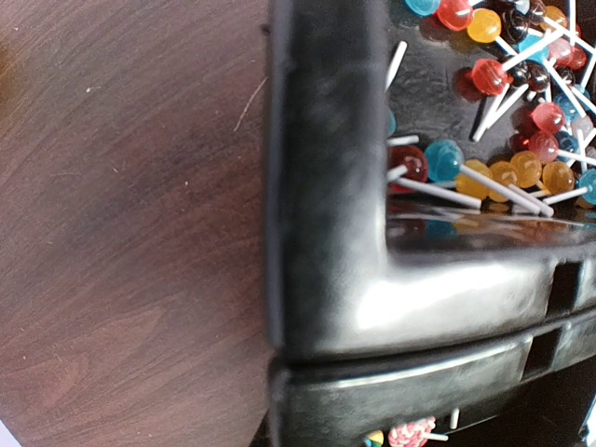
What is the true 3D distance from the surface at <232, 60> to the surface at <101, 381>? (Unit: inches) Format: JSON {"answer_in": 8.6}
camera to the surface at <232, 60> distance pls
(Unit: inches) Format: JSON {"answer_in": 5.9}
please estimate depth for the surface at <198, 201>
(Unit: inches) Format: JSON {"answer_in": 6.2}
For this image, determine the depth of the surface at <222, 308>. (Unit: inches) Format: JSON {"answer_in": 6.5}
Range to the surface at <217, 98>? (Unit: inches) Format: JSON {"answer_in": 5.9}
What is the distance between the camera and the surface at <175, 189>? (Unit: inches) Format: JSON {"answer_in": 6.1}
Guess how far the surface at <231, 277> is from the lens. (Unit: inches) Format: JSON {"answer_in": 6.4}
